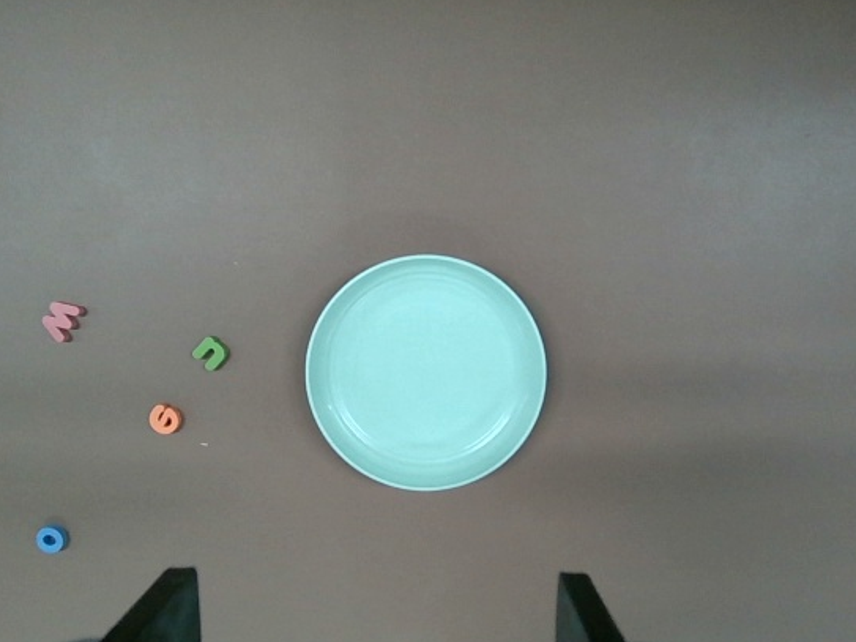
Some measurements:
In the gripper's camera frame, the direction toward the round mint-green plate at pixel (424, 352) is up.
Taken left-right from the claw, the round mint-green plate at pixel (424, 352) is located 1.6 cm to the right.
